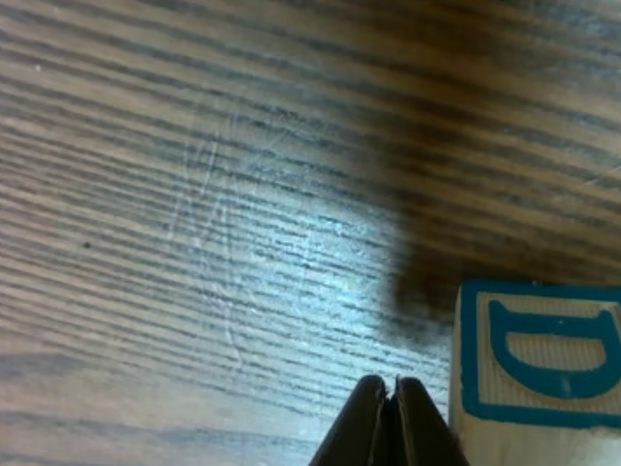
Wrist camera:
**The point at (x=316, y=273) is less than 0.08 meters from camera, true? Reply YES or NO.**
NO

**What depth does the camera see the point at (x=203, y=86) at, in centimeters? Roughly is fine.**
9 centimeters

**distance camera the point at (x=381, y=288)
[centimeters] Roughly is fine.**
10 centimeters

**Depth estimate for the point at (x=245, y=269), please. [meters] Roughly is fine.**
0.10 meters

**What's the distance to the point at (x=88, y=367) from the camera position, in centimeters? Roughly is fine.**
13 centimeters

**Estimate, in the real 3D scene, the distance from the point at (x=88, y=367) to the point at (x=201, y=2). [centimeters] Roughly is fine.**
8 centimeters

